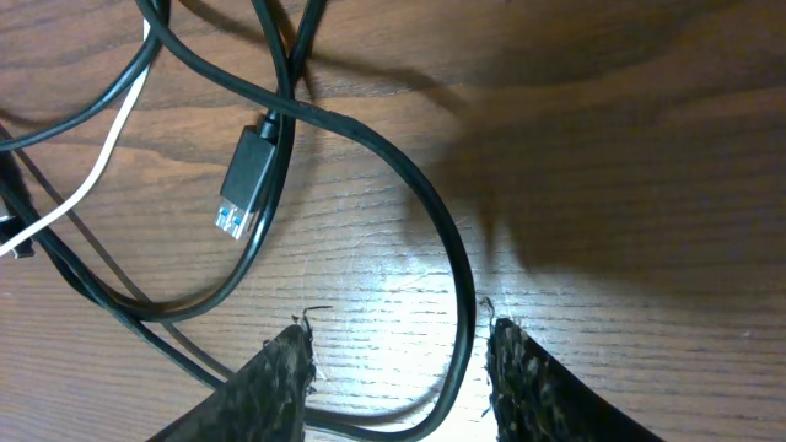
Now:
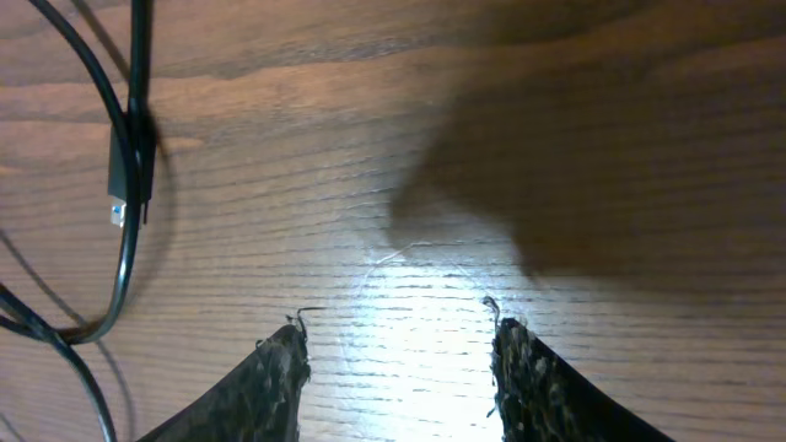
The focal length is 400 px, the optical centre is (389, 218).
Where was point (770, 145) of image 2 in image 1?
[778, 188]
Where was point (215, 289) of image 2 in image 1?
[235, 307]
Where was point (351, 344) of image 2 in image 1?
[366, 366]
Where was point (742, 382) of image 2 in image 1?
[754, 419]
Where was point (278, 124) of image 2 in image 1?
[301, 153]
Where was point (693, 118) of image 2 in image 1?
[701, 160]
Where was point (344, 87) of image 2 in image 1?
[365, 121]
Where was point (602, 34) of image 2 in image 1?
[613, 79]
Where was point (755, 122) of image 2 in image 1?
[763, 165]
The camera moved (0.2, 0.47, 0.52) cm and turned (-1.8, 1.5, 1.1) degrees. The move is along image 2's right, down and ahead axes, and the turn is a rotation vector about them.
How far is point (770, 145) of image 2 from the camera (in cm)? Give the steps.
Match in image 1: (778, 188)
Lens distortion: small
Corrected for the turn = (778, 188) rotated by (1.8, -1.5, -1.1) degrees = (759, 169)
Disparity in y = 169 − 145 = 24 px
Pixels from centre = 169 − 218 = -49 px
Depth = (focal length × move down − pixels from centre × move ahead) ÷ disparity = (400 × 0.47 − (-49) × 0.52) ÷ 24 = (188 − (-25.48)) ÷ 24 = 213.48 ÷ 24 = 8.9 cm
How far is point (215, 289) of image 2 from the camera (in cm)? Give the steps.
Match in image 1: (235, 307)
Lens distortion: small
Corrected for the turn = (235, 307) rotated by (1.8, -1.5, -1.1) degrees = (226, 298)
Disparity in x = 226 − 215 = 11 px
Pixels from centre = 226 − 389 = -163 px
Depth = (focal length × move right − pixels from centre × move ahead) ÷ disparity = (400 × 0.2 − (-163) × 0.52) ÷ 11 = (80 − (-84.76)) ÷ 11 = 164.76 ÷ 11 = 15.0 cm
